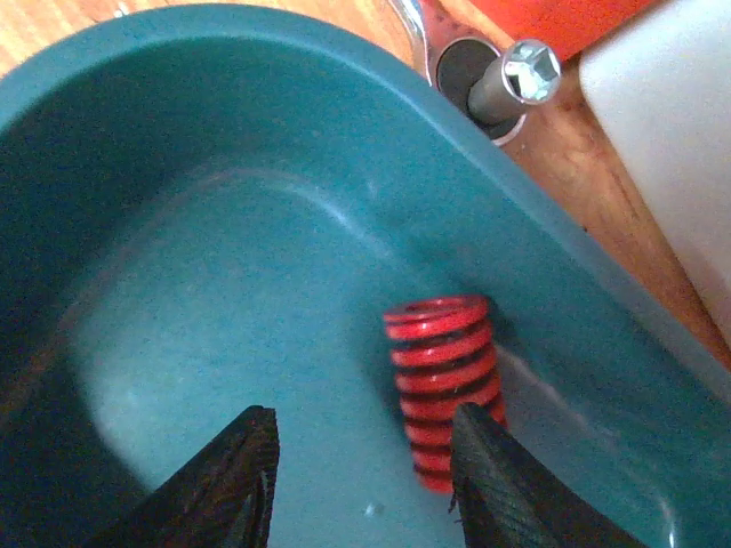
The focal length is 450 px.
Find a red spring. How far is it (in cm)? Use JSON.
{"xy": [440, 378], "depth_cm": 11.6}
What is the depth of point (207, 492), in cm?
5.9
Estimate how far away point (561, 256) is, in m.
0.085
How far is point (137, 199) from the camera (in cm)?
11.3
